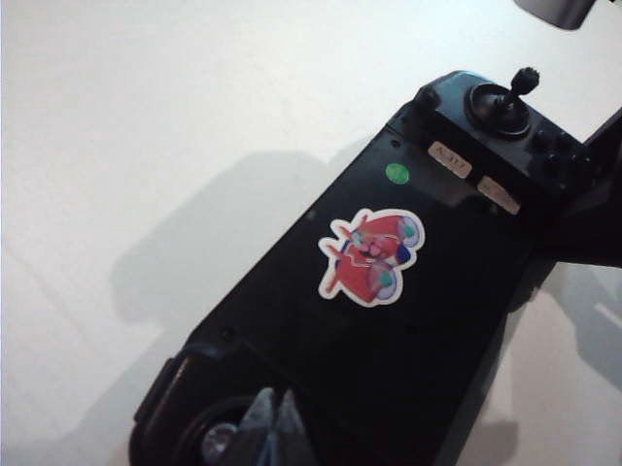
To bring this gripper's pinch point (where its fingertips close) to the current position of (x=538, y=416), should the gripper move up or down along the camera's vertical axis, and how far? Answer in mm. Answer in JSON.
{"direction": "down", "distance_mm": 37}

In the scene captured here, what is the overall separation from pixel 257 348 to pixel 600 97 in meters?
0.293

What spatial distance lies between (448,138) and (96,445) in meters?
0.170

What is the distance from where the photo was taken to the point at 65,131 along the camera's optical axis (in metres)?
0.172

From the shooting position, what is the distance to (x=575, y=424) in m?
0.186

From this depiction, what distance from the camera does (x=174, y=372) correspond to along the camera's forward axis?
0.381ft

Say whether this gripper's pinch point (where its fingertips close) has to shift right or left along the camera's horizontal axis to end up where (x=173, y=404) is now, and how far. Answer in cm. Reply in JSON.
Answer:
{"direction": "left", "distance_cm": 2.8}

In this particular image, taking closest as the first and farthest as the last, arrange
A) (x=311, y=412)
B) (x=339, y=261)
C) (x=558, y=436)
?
(x=311, y=412), (x=339, y=261), (x=558, y=436)

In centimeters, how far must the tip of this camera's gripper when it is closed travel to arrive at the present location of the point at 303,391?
3.5

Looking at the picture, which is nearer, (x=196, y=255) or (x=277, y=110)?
(x=196, y=255)

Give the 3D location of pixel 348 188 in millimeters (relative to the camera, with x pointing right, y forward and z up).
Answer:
(11, 169, 17)

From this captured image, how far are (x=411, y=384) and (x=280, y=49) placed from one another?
0.173 meters

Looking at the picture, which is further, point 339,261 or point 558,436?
point 558,436

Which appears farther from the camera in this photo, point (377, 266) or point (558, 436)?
point (558, 436)

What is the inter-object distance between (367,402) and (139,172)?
0.121 metres

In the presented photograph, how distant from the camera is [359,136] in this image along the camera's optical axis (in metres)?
0.218

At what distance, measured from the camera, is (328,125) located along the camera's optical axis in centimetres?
21.4

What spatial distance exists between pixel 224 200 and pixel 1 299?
0.082m

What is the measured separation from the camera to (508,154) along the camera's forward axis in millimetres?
185

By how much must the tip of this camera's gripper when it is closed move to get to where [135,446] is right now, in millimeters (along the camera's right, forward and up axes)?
(-35, 13, -14)

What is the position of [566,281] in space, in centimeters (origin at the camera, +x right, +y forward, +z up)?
(12.2, 21.9, -2.3)

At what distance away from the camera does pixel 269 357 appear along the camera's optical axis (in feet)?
0.426

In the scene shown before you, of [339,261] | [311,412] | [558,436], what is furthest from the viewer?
[558,436]

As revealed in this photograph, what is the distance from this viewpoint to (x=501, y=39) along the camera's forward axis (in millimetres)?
290

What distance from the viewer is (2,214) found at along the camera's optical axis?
0.152m

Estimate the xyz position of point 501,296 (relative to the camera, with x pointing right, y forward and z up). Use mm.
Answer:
(68, 165, -23)

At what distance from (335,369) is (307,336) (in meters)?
0.013
